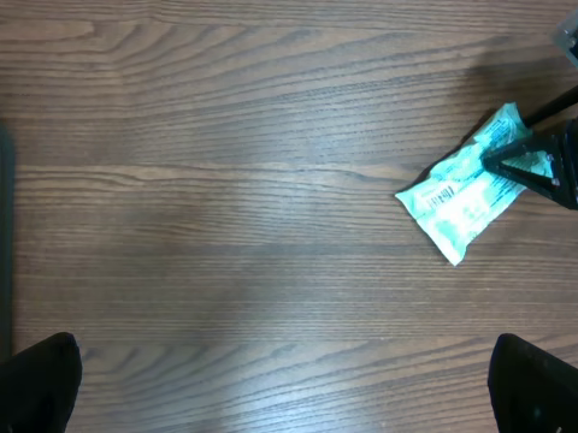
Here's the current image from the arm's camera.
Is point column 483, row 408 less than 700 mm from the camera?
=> yes
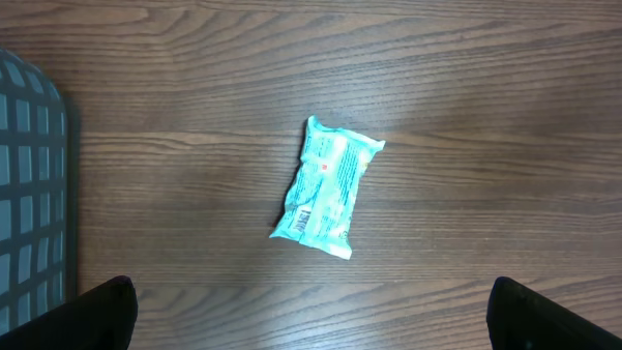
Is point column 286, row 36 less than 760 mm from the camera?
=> yes
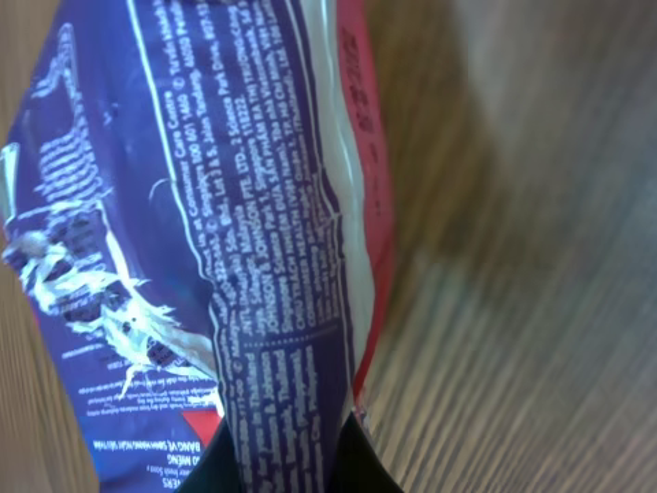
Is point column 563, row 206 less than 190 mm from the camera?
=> yes
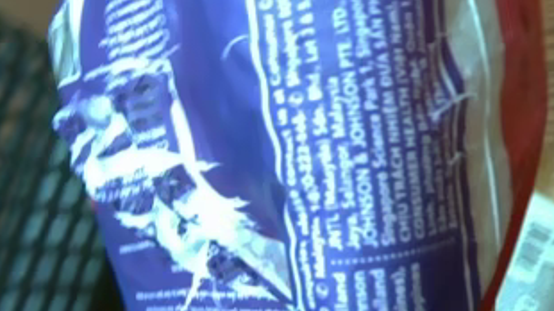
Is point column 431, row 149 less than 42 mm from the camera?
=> no
